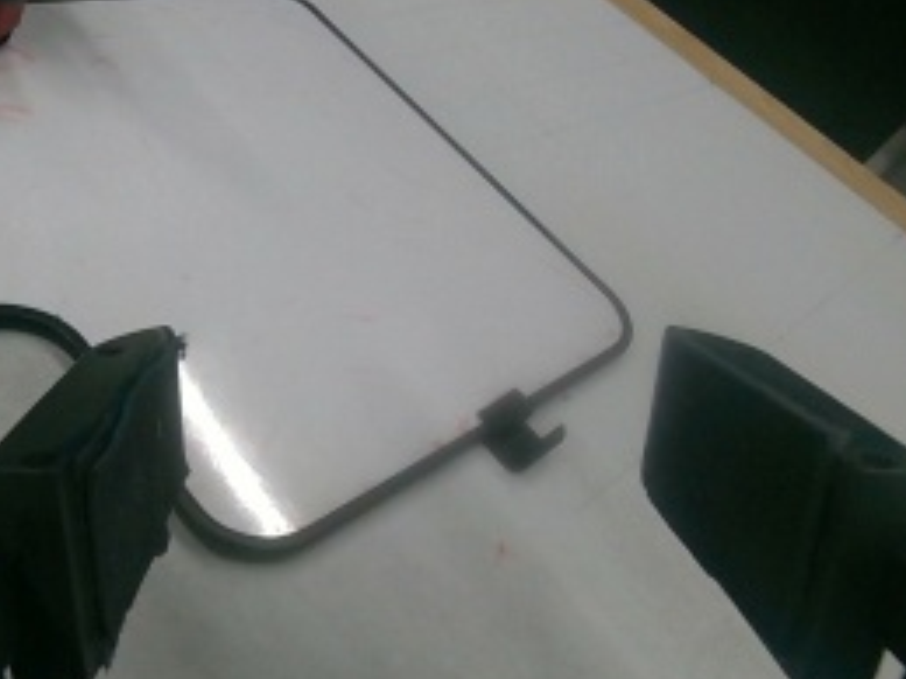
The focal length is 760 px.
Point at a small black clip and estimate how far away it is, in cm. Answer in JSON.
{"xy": [522, 432], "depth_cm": 20.3}
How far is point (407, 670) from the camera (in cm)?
15.5
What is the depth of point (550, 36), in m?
0.374
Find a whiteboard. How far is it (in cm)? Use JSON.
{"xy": [229, 201], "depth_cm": 22.1}
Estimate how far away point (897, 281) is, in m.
0.330
